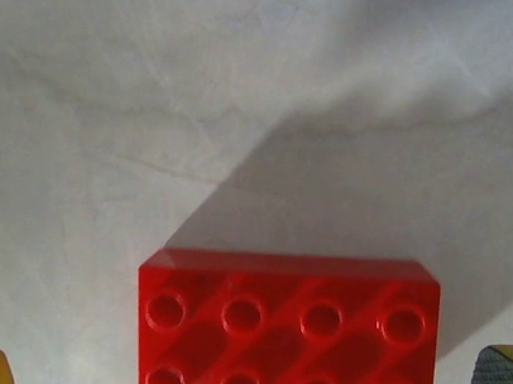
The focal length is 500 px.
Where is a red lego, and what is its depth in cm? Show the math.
Position in the image: (262, 332)
Edges: (139, 321), (435, 344)
Span in the image = √((435 - 139)² + (344 - 321)²) = 297 px
True span ≈ 6.2 cm
Depth = focal length · true span / span in the image = 500 · 6.2 / 297 = 10.4 cm
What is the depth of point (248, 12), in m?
0.12
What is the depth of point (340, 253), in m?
0.12
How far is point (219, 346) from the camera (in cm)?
10.6
